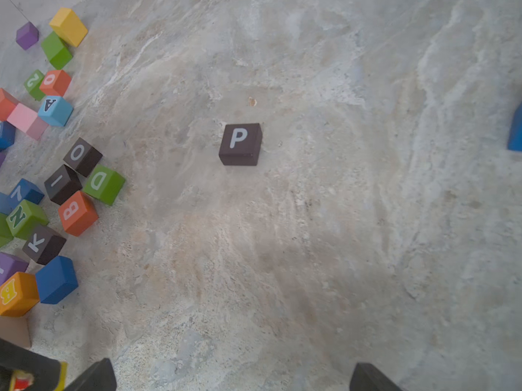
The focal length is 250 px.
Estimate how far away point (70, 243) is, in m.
0.26
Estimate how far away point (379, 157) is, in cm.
18.1
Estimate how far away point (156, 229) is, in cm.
22.8
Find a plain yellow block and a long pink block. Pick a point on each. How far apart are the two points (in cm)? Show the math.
Plain yellow block: pixel (65, 24), depth ≈ 35.4 cm
Long pink block: pixel (23, 118), depth ≈ 33.4 cm
Gap in the image plane ≈ 14.0 cm
Depth gap = 35.4 − 33.4 = 2.0 cm
Distance = √(gap in the image plane² + depth gap²) = √(14.0² + 2.0²) = 14.1 cm
